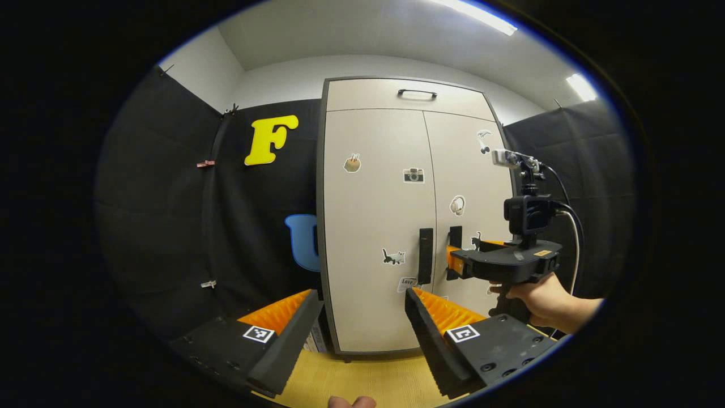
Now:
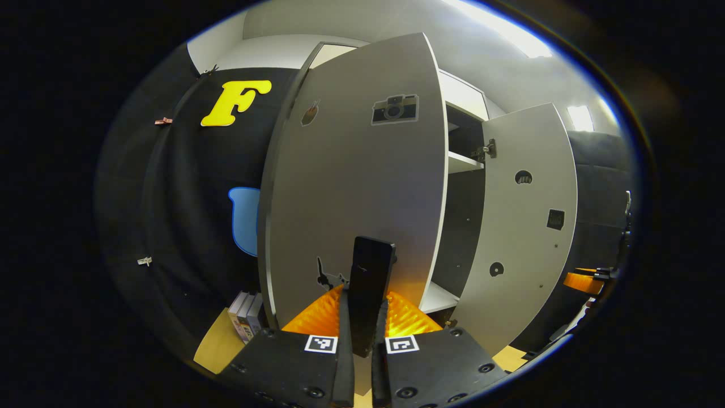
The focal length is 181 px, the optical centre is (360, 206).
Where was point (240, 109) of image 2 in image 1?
[277, 146]
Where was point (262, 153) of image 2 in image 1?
[308, 183]
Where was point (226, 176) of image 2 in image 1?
[280, 206]
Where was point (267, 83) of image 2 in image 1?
[293, 117]
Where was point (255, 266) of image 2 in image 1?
[315, 279]
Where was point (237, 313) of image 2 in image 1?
hidden
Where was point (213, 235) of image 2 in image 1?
[275, 256]
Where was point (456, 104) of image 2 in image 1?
[462, 114]
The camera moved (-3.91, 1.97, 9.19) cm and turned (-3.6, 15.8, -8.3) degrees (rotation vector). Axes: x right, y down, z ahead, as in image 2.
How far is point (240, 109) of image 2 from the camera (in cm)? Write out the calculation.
In image 1: (277, 146)
Lens distortion: too large to triangulate
Depth by eye ≈ 55.4 cm
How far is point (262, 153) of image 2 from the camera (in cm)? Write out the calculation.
In image 1: (308, 183)
Lens distortion: too large to triangulate
Depth by eye ≈ 62.2 cm
